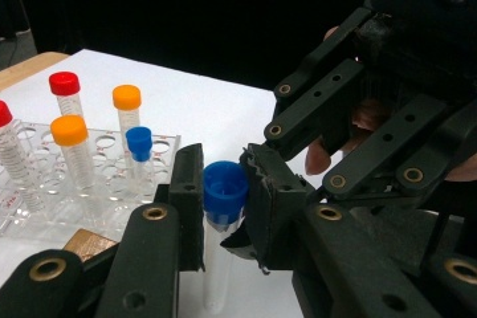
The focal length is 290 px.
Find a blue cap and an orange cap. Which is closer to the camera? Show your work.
Blue cap: at (225, 182), depth ≈ 9.5 cm
Orange cap: at (69, 130), depth ≈ 17.7 cm
Compare the depths: 9.5 < 17.7
Answer: blue cap
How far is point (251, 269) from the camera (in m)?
0.243
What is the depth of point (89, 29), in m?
1.171
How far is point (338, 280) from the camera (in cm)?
5.0
